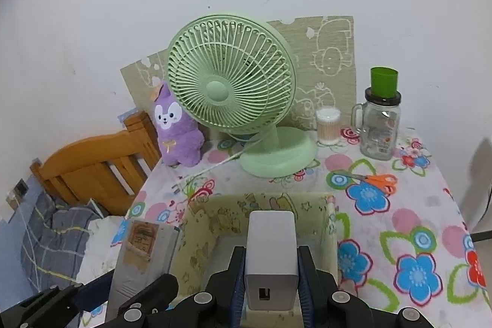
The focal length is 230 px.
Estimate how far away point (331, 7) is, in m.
0.352
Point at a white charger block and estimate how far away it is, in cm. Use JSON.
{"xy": [271, 257], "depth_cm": 11.2}
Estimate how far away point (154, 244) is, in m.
0.145
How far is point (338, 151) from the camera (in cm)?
49.2
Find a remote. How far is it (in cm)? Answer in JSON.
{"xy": [141, 257], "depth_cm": 14.1}
